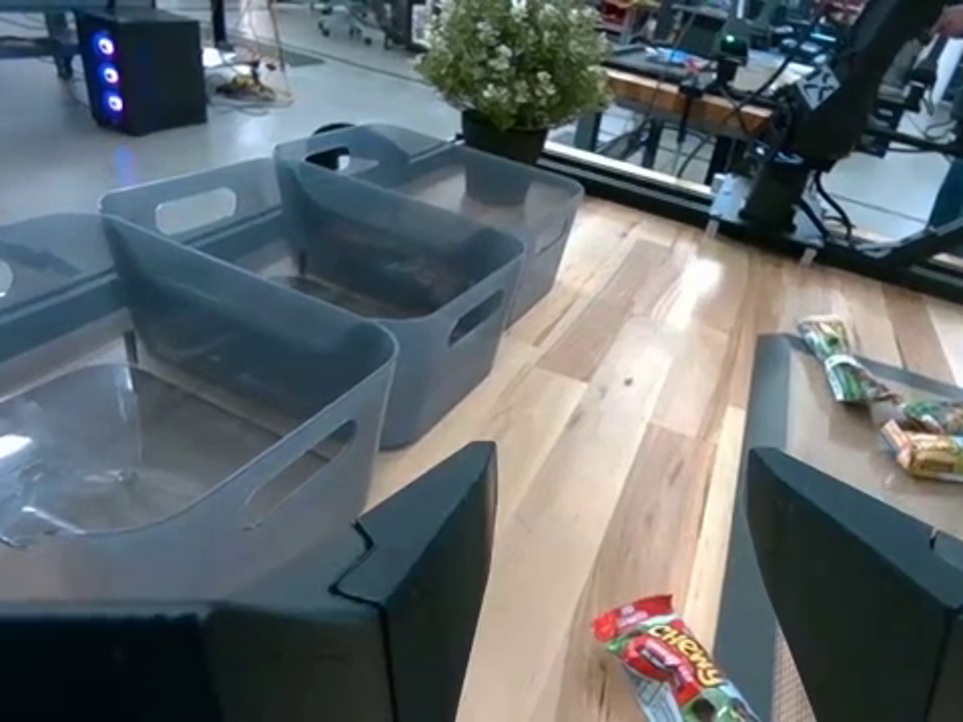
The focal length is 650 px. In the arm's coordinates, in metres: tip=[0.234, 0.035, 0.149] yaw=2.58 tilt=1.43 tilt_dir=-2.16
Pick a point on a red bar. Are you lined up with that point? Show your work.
Red bar: pixel (673, 658)
Going straight down, the gripper lands: below the picture
Error right in the picture: about 0.049 m
Error up in the picture: about 0.067 m
Picture right, in the arm's axes = (cos(yaw), sin(yaw)) = (cos(2.58), sin(2.58)) = (-0.846, 0.533)
Picture up, in the arm's axes = (-sin(yaw), cos(yaw)) = (-0.533, -0.846)
Move = error right * picture right + error up * picture up = 0.049 * (-0.846, 0.533) + 0.067 * (-0.533, -0.846) = (-0.077, -0.031) m
Target = tip + move = (0.234, 0.035) + (-0.077, -0.031) = (0.157, 0.004) m
Length of the move = sqrt((-0.077)^2 + (-0.031)^2) = 0.083 m
Lined up (within 0.02 m)? 0.083 >= 0.02, so no
